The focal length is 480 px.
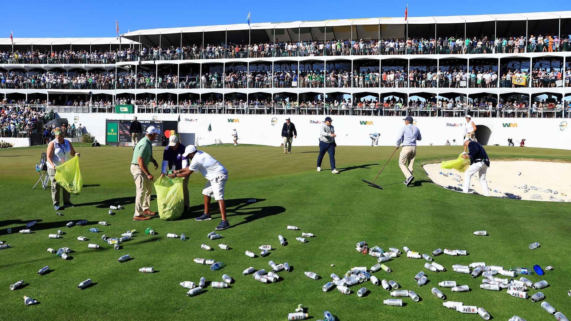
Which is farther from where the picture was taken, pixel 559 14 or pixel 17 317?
pixel 559 14

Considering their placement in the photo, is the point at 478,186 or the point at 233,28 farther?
the point at 233,28

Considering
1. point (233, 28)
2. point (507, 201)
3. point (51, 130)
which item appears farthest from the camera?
point (233, 28)

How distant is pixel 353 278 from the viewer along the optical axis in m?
7.04

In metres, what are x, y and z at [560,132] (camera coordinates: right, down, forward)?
(21.64, -2.22, 37.41)

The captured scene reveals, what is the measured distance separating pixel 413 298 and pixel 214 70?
5301 cm

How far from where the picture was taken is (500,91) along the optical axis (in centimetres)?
4344

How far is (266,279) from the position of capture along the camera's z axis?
705 cm

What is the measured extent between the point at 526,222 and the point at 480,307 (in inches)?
208

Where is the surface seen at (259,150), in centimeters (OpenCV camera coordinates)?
(-156, -59, 2816)

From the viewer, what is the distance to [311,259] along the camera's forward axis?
817 cm

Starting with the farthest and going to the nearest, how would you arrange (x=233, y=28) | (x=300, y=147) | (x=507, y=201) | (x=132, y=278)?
(x=233, y=28)
(x=300, y=147)
(x=507, y=201)
(x=132, y=278)

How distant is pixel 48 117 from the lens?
48.4 metres

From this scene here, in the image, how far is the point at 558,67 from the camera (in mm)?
45969

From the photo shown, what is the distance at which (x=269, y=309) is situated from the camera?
6121mm

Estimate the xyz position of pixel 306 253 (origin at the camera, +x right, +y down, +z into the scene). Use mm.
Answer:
(377, 1669, 8562)

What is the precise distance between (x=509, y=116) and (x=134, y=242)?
36.9 meters

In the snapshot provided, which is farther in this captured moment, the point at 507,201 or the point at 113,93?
the point at 113,93

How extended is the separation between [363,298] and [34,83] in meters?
64.7

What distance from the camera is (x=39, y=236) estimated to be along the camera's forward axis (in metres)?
9.64

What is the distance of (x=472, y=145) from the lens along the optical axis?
13.8 metres

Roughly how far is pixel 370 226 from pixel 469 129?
586 cm

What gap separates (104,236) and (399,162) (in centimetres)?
933
